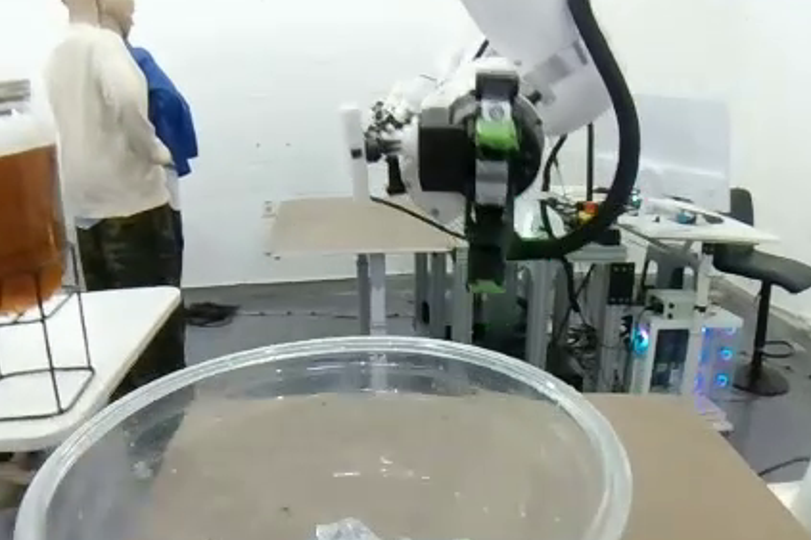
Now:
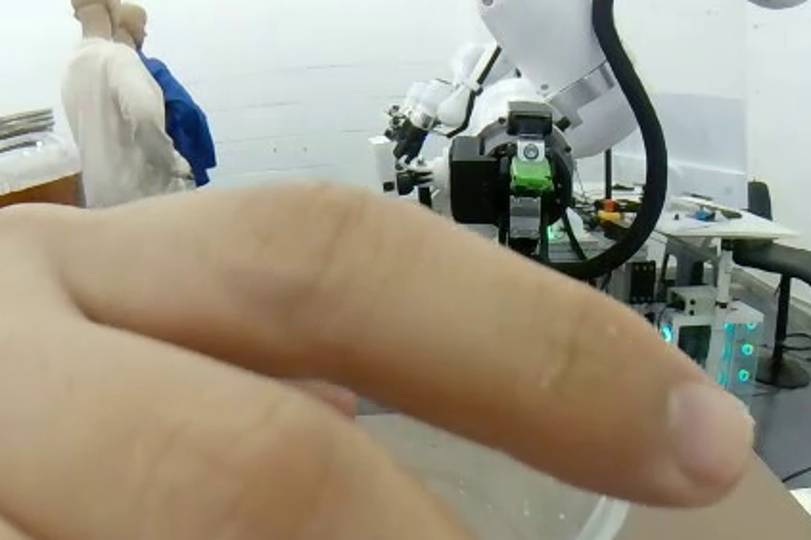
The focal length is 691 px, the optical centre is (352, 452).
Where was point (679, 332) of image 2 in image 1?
[657, 334]
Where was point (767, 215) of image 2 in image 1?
[749, 222]
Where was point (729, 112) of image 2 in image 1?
[713, 115]
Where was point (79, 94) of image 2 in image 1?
[63, 78]
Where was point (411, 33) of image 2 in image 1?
[398, 31]
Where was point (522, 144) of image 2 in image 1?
[487, 105]
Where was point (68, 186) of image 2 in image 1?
[42, 158]
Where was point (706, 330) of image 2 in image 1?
[684, 334]
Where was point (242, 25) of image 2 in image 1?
[230, 19]
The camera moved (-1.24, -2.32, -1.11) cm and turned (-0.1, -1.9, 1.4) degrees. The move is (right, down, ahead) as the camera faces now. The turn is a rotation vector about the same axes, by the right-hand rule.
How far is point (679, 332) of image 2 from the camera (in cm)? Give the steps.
In image 1: (657, 334)
Lens distortion: too large to triangulate
Estimated depth ≈ 238.7 cm
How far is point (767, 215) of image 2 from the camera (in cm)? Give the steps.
In image 1: (749, 222)
Lens distortion: too large to triangulate
Estimated depth ≈ 271.2 cm
